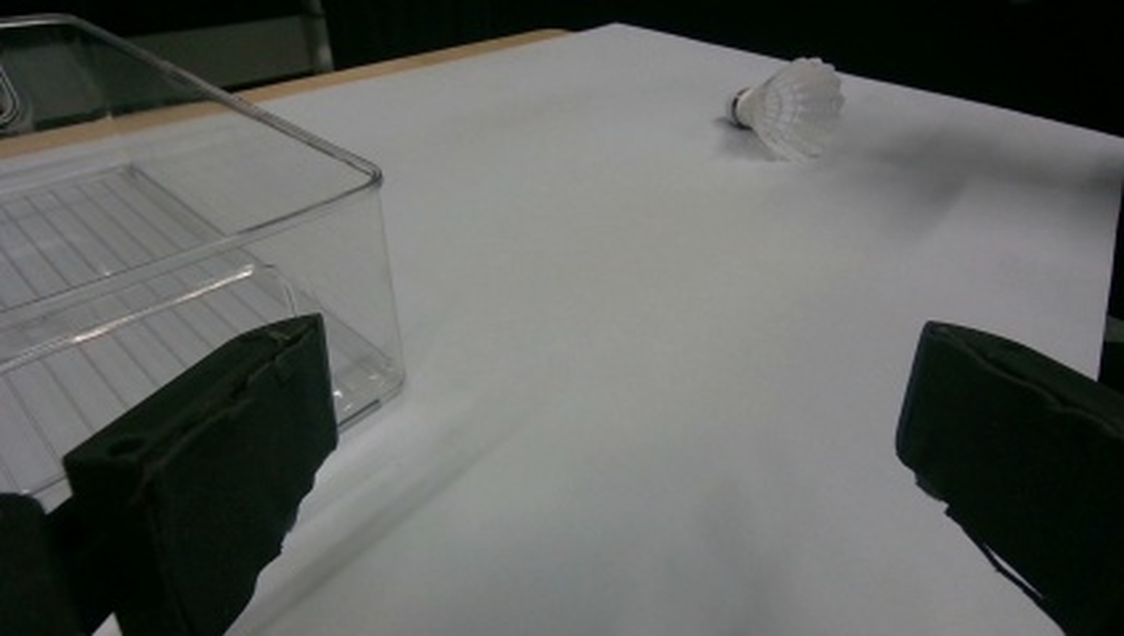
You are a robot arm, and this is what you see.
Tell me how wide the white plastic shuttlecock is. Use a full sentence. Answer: The real-world width of the white plastic shuttlecock is close to 5.6 centimetres.
